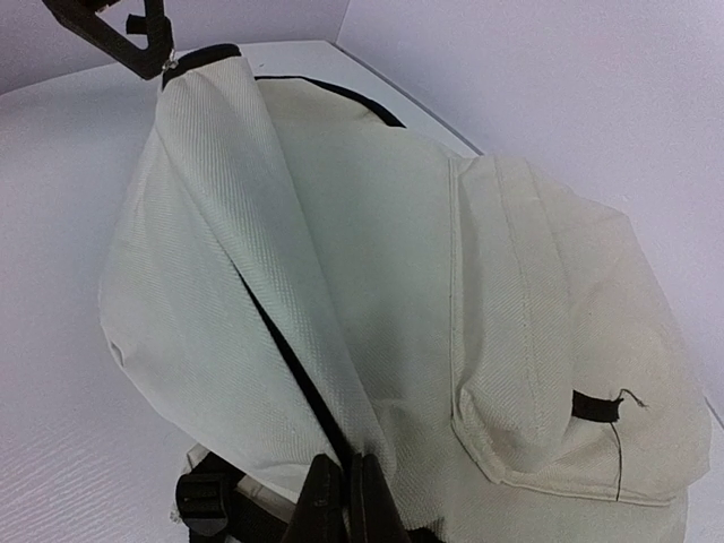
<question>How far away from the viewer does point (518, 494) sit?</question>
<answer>22.7 centimetres</answer>
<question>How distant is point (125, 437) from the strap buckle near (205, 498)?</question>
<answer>6.6 centimetres</answer>
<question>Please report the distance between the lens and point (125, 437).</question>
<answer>19.7 centimetres</answer>
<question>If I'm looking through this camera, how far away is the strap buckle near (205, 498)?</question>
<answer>17.8 centimetres</answer>
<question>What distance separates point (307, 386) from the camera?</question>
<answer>10.0 centimetres</answer>
